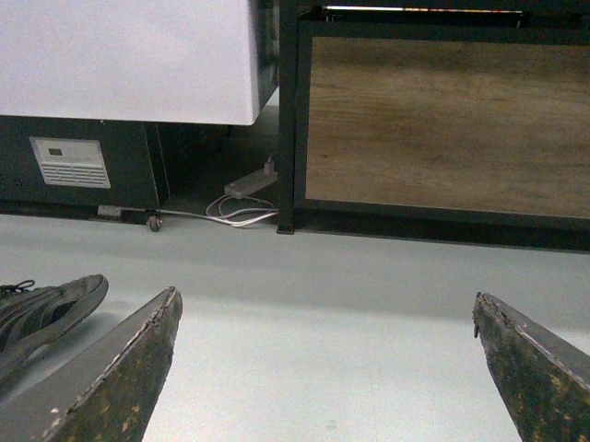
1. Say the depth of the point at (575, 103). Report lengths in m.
0.802 m
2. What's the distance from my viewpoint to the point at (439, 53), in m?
0.791 m
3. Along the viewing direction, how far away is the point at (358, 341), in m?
0.747 m
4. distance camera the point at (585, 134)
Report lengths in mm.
830 mm
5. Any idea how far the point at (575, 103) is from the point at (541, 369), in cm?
96.9 cm
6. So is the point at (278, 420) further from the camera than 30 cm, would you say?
yes
